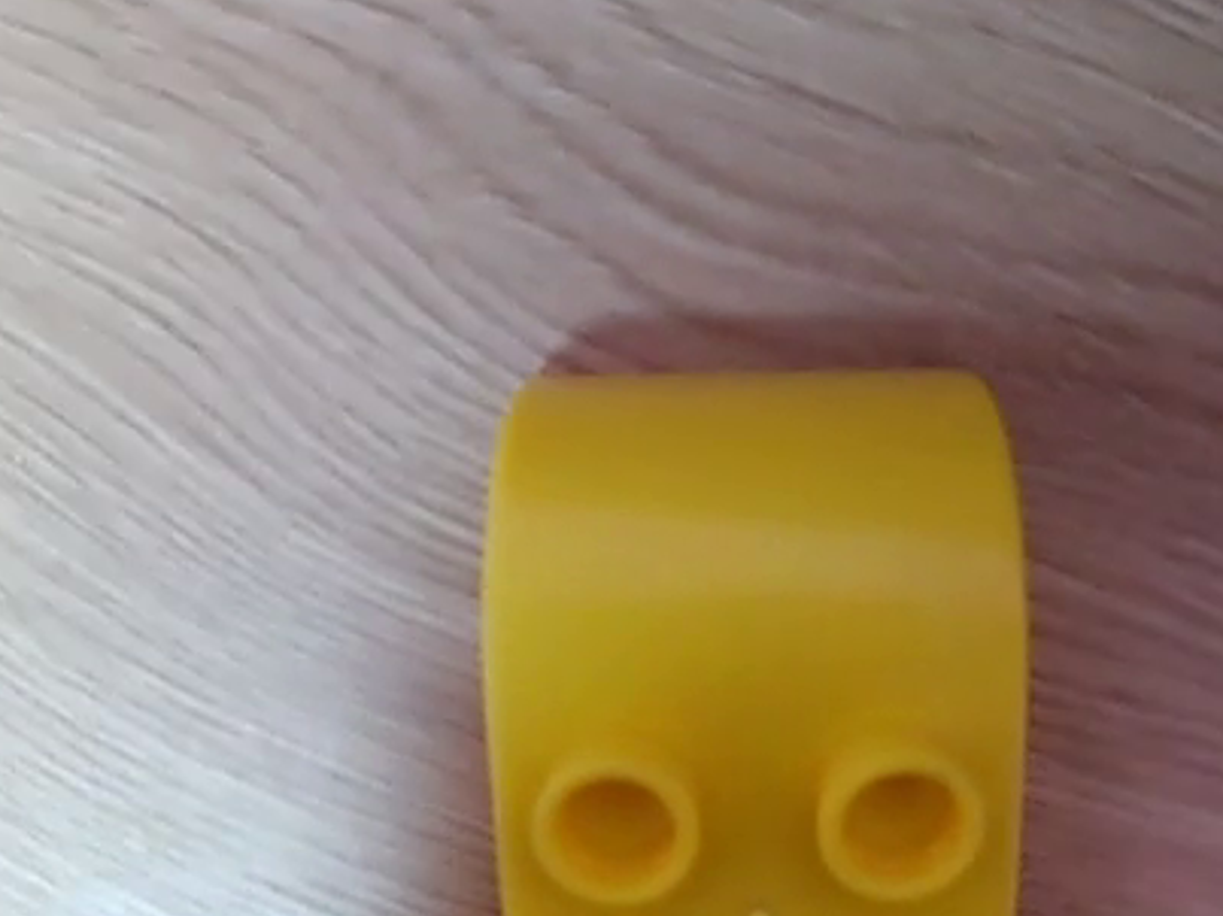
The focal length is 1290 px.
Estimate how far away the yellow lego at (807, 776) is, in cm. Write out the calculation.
Real span ≈ 3.1 cm
Endpoints: (493, 776), (1021, 776)
Span in pixels = 1021 - 493 = 528 px
Distance from the camera = focal length * real span / span in pixels = 1290 * 3.1 / 528 = 7.6 cm
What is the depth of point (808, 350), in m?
0.089
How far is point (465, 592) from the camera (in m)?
0.091
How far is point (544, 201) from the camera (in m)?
0.088
